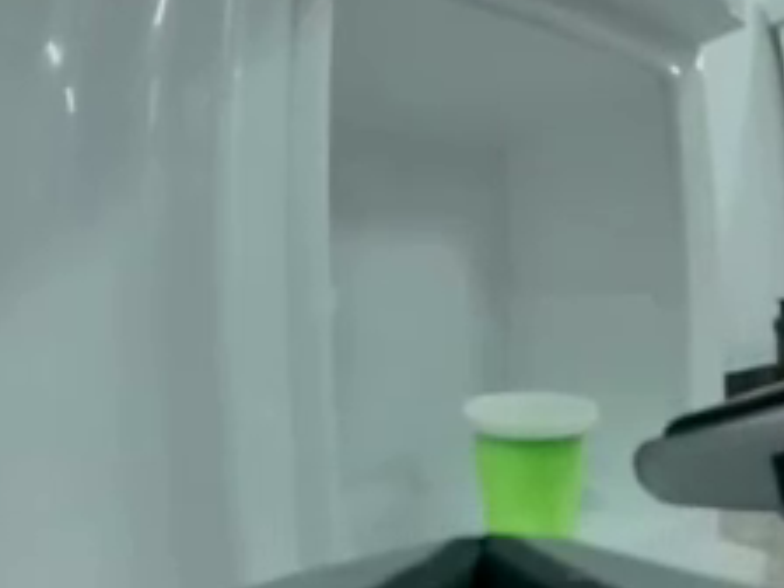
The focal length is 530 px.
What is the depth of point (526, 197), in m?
0.42
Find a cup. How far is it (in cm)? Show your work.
Position in the image: (533, 463)
Opposite edges: (477, 465), (586, 465)
Size in the image = 586 - 477 = 109 px
True size: about 5.6 cm
Depth = focal length * true size / size in the image = 530 * 5.6 / 109 = 27.2 cm
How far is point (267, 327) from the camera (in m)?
0.15
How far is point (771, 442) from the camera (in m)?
0.15
